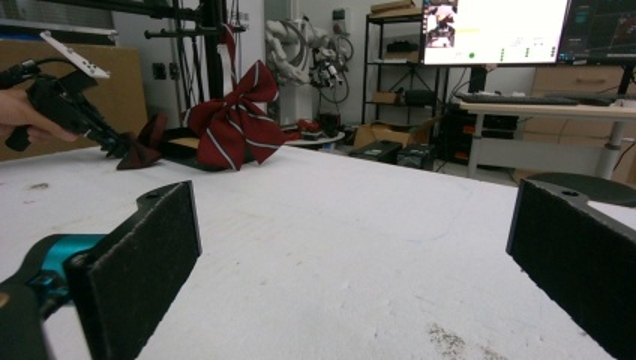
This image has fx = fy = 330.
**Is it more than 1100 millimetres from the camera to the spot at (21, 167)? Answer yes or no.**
No.

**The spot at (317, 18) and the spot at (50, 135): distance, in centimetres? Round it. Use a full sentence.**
A straight line from the spot at (317, 18) to the spot at (50, 135) would be 339 centimetres long.

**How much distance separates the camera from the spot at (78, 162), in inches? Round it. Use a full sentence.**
The spot at (78, 162) lies at roughly 19 inches from the camera.

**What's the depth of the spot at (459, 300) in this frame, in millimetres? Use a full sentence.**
Relative to the camera, the spot at (459, 300) sits at a depth of 200 millimetres.

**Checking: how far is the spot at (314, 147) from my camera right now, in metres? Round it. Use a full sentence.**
Measured from the camera, the spot at (314, 147) is 3.07 metres away.

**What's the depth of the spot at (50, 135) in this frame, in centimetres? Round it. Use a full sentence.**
The spot at (50, 135) has a depth from the camera of 47 centimetres.

